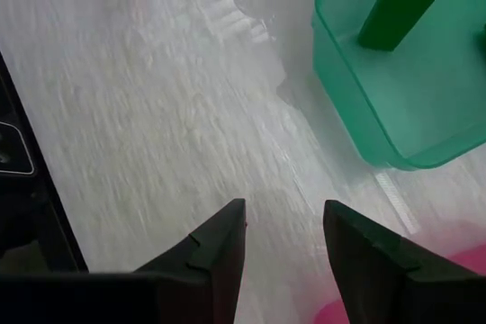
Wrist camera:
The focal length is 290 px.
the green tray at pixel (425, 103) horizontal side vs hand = right
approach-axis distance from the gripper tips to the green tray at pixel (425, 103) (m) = 0.14
